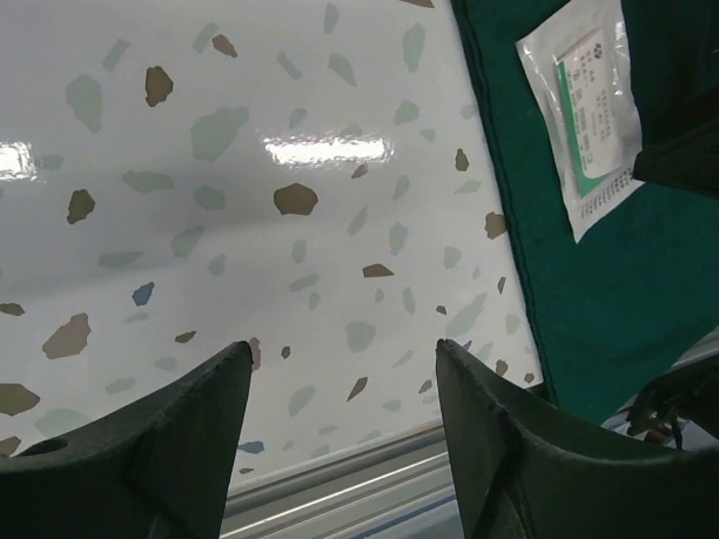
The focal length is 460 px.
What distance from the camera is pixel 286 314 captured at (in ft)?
0.71

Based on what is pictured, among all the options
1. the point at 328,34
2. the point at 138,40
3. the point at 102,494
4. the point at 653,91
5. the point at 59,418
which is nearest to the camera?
the point at 102,494

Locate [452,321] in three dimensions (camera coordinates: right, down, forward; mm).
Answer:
(56, 31, 271)

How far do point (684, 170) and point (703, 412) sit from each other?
1.190 ft

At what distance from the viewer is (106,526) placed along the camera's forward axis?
6.4cm

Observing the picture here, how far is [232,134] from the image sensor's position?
0.17 meters

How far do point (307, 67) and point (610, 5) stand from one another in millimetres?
148

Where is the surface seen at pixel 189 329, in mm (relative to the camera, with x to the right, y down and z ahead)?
(-73, 26, 198)

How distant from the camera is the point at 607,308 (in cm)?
33.5

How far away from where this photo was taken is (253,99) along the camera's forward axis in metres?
0.16

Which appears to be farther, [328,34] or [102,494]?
[328,34]

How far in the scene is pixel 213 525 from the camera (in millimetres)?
110

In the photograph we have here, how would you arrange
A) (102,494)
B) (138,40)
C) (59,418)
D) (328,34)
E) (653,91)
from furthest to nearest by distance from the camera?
1. (653,91)
2. (59,418)
3. (328,34)
4. (138,40)
5. (102,494)

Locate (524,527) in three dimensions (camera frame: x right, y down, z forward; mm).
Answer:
(26, 41, 71)

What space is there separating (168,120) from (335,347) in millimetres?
135

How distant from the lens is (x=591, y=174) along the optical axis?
250mm

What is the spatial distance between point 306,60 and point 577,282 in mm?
229

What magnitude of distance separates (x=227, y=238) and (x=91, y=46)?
0.255 ft

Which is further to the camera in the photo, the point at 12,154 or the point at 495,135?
the point at 495,135

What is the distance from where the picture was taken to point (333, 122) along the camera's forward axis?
181 millimetres

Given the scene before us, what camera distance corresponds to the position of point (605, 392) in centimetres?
39.6

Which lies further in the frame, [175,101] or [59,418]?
[59,418]

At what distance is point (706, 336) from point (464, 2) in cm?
46.3
